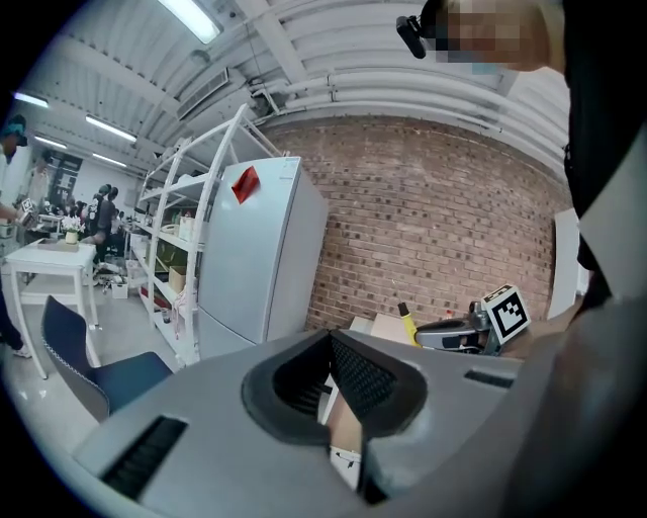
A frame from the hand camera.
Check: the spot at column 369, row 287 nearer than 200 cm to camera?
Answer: yes
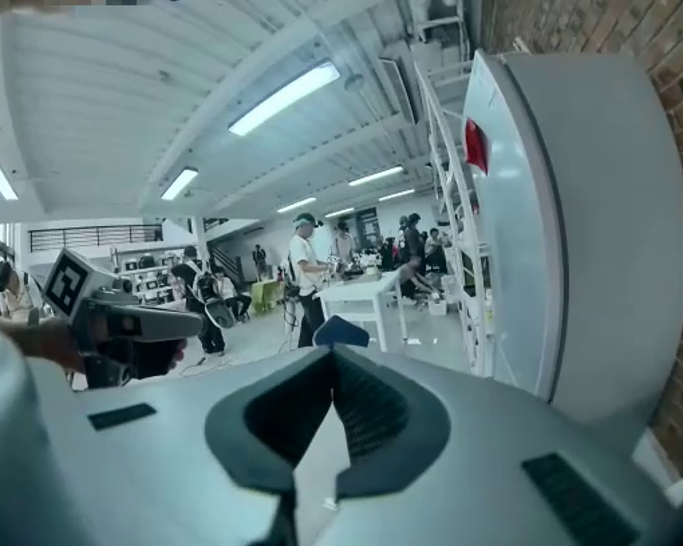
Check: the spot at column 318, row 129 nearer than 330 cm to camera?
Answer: yes
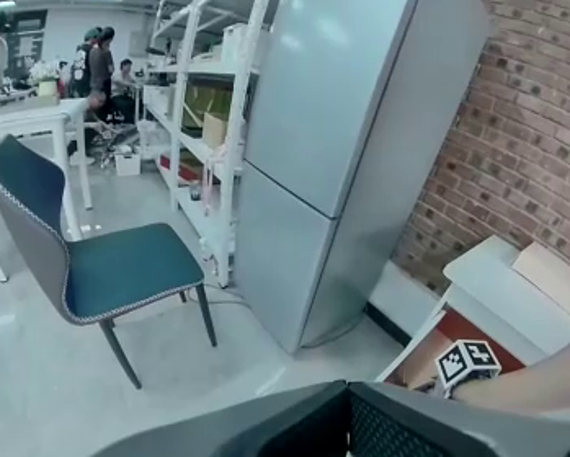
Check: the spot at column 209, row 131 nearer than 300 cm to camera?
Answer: yes
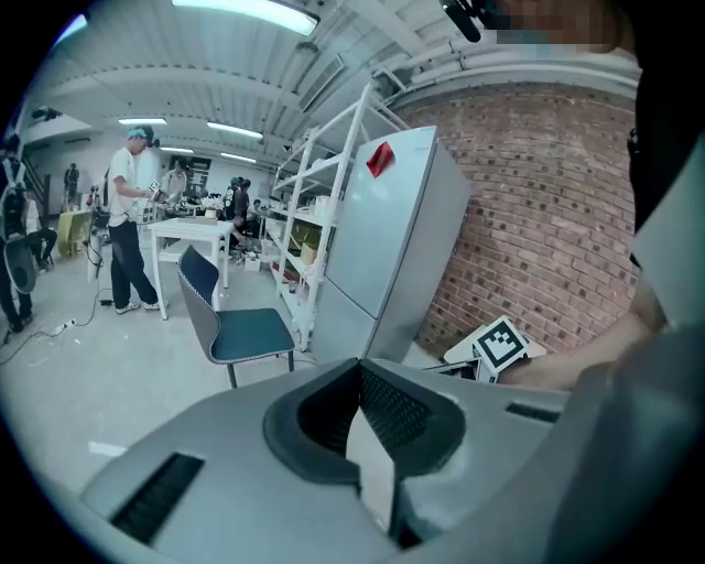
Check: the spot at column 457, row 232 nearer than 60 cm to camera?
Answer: no
